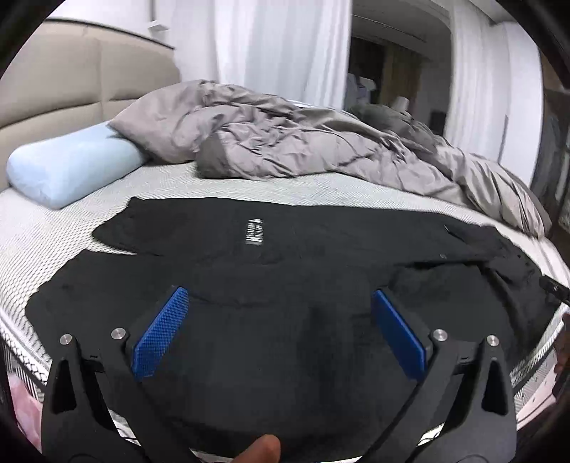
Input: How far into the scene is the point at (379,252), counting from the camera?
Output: About 35.6 cm from the camera.
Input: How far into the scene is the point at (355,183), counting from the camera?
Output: About 72.4 cm from the camera.
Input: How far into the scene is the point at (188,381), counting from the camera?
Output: About 14.3 cm from the camera.
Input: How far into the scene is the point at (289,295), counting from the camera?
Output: About 25.3 cm from the camera.
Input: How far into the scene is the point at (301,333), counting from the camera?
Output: About 20.6 cm from the camera.
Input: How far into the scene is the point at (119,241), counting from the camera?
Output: About 29.6 cm from the camera.
